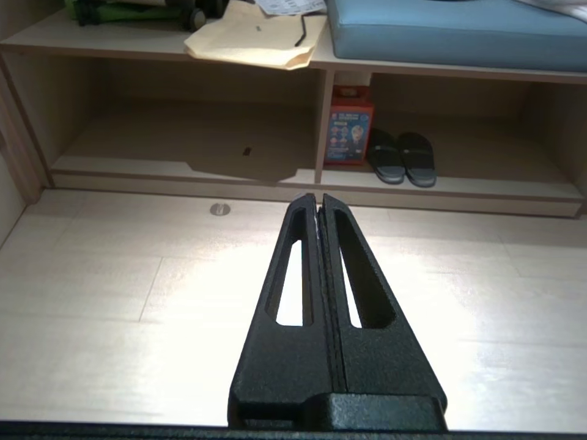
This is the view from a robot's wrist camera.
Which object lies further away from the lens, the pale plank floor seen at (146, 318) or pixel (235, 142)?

Pixel (235, 142).

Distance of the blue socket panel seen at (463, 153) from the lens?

Not in this picture.

